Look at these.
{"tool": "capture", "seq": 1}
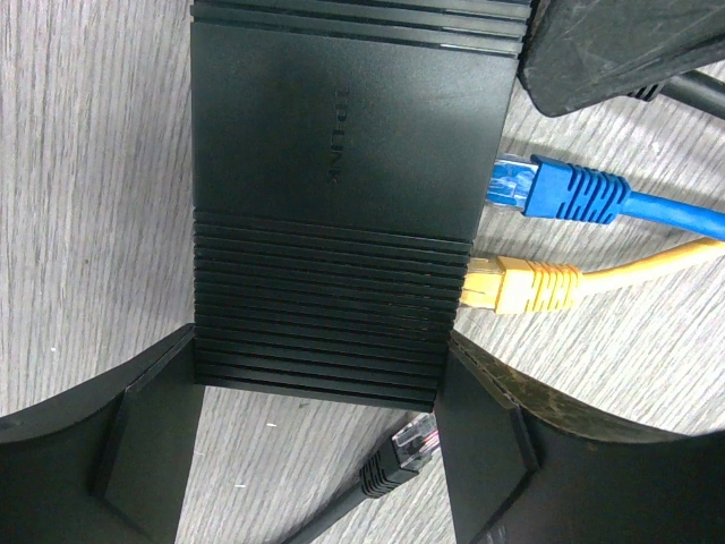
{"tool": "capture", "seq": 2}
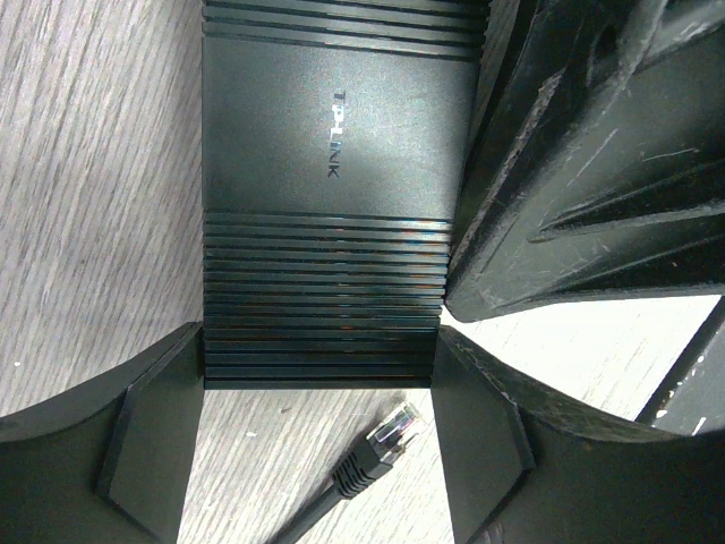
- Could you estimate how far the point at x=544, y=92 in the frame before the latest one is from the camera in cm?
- 9.9 cm.
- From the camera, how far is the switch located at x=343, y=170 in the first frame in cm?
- 10.5 cm.
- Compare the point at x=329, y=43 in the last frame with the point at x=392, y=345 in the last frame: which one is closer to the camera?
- The point at x=329, y=43 in the last frame.
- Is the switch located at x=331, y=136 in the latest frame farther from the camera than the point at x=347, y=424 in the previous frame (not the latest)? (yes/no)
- No.
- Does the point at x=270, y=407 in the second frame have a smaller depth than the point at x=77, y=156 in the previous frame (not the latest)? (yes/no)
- No.
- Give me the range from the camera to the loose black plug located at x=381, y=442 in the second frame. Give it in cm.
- 18.1 cm.
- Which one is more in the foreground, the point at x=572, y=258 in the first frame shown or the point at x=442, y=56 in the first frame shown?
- The point at x=442, y=56 in the first frame shown.
